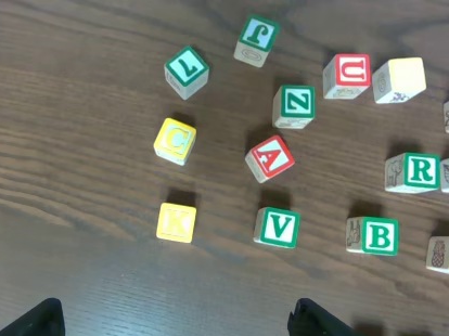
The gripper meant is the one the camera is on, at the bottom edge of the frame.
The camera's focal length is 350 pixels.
Is 6 inches more than the distance from the fingertips to the small wooden cube at pixel (399, 79)?
A: No B: Yes
-> A
Is 20 inches more than the distance from the fingertips to the yellow cube at pixel (175, 225)?
A: Yes B: No
-> A
Is 4 inches more than the distance from the fingertips to the red-lettered cube at pixel (269, 157)?
A: Yes B: No
-> B
